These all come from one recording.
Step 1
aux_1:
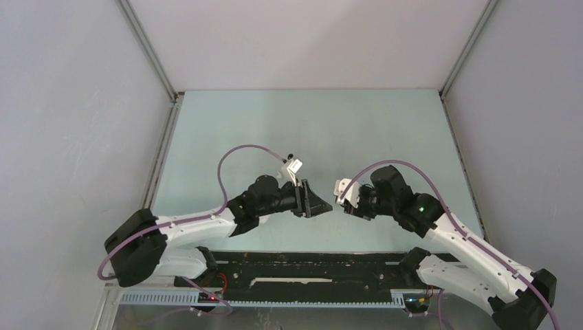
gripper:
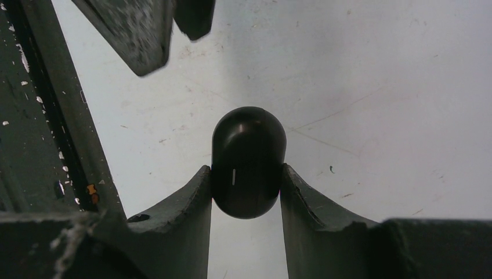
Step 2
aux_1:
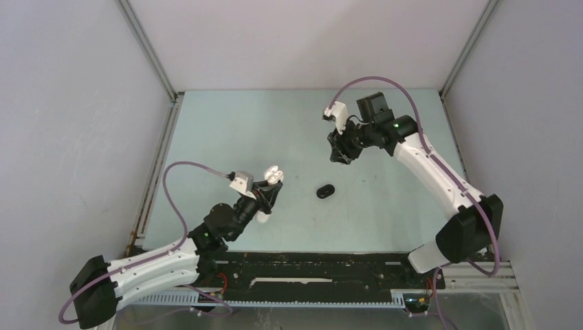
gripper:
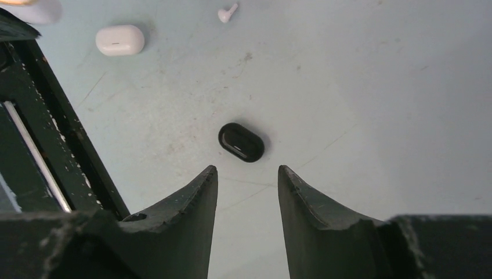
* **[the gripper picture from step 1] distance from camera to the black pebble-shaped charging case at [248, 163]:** 12.8 centimetres
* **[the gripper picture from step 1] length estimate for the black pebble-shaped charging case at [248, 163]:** 6.2 centimetres
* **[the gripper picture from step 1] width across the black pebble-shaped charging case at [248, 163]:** 3.7 centimetres
